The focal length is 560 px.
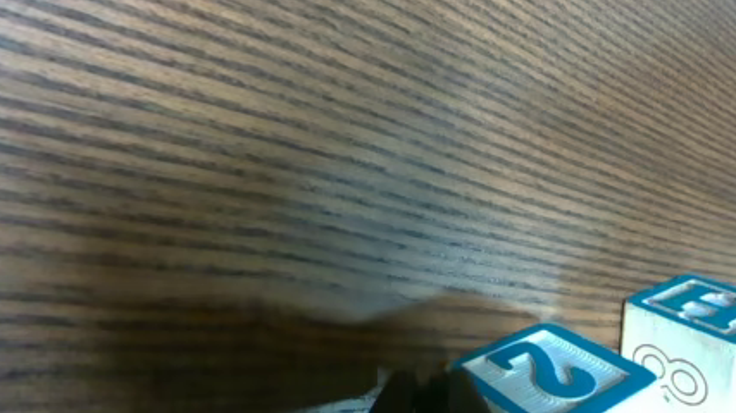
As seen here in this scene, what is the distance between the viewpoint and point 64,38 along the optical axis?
2.77 inches

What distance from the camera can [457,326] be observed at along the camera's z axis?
10.9 cm

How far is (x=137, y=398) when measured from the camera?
0.083 metres

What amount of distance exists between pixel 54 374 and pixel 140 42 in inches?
1.75

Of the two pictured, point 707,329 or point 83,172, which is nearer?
point 83,172

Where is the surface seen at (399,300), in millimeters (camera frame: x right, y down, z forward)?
(6, 17, 101)

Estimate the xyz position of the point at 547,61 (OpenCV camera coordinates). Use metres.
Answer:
(0.035, -0.029, 0.107)

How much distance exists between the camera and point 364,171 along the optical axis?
0.303ft

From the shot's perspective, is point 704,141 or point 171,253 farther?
point 704,141

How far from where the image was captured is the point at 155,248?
0.080 m

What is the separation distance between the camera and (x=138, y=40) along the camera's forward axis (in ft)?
0.242

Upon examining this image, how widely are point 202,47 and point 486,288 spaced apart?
0.223ft

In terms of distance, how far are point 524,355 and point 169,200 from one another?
0.232ft

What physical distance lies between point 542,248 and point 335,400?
0.052 m

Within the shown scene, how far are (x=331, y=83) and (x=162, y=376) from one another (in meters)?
0.049

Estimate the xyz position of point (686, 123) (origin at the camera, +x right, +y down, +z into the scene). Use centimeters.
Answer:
(8.1, -2.1, 13.2)

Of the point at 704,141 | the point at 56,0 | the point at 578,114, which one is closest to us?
the point at 56,0

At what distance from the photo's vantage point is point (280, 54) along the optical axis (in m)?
0.082

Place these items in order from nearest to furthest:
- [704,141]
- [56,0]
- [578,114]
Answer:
[56,0]
[578,114]
[704,141]

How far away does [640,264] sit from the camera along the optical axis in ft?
0.440

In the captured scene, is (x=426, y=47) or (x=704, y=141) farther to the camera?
(x=704, y=141)

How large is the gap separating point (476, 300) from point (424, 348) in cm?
1.4

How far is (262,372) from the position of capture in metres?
0.091
